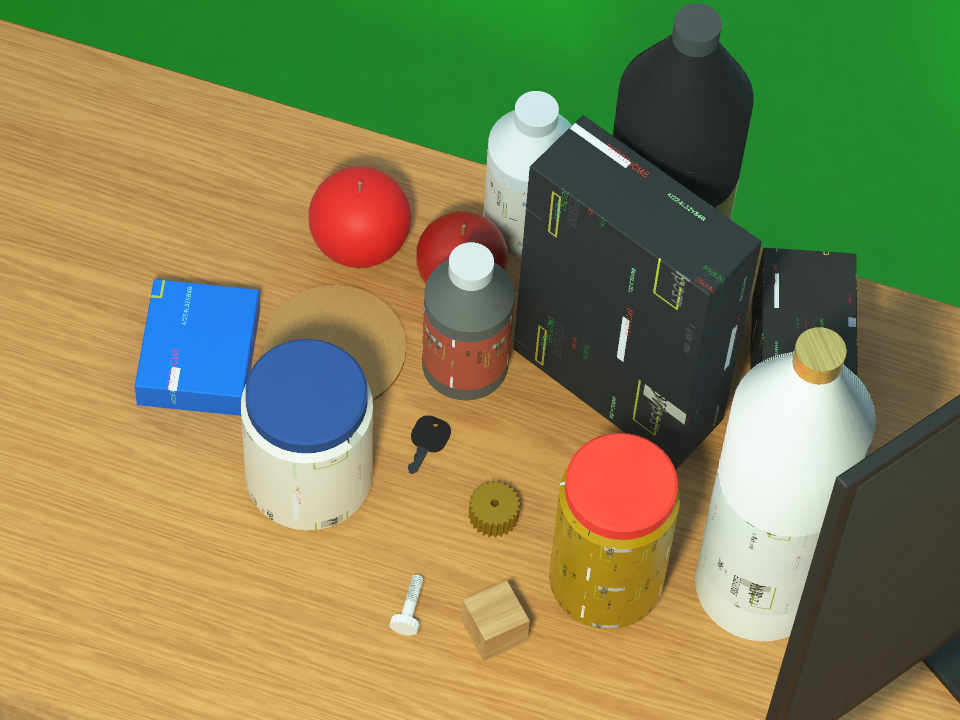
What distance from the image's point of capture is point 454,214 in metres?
2.116

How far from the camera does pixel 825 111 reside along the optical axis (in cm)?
328.3

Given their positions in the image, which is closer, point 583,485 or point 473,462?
point 583,485

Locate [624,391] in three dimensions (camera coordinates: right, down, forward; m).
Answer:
(0.098, 0.021, 2.051)

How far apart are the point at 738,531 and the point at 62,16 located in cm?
161.1

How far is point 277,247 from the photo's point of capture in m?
2.161

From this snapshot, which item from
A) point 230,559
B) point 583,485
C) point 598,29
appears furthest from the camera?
point 598,29

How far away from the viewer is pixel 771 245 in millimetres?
3193

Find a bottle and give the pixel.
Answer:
(779, 483)

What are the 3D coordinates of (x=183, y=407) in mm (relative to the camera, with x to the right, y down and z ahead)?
(-205, 33, 2088)

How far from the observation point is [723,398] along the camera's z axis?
206.7 centimetres

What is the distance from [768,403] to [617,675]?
0.917 ft

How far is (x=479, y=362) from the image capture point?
2.060m

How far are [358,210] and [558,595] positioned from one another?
309 mm

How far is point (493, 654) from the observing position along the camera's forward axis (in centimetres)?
200.2

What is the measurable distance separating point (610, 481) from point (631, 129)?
0.750 ft

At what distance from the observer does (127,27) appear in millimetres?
3306

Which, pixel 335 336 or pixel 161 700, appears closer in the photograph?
pixel 161 700
